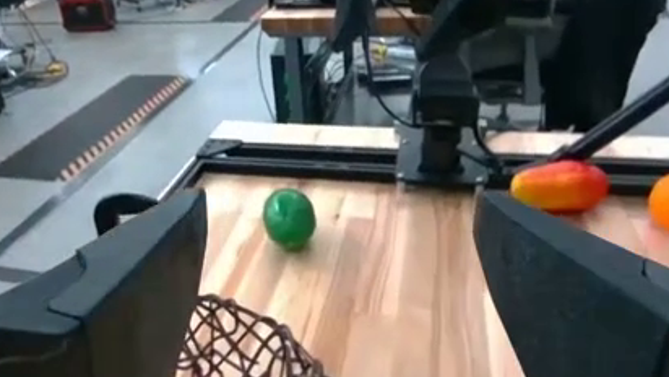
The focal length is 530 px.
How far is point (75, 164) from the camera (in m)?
2.862
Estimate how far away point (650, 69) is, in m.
3.170
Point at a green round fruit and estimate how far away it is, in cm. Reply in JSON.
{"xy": [288, 218], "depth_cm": 64.6}
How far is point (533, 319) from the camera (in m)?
0.085
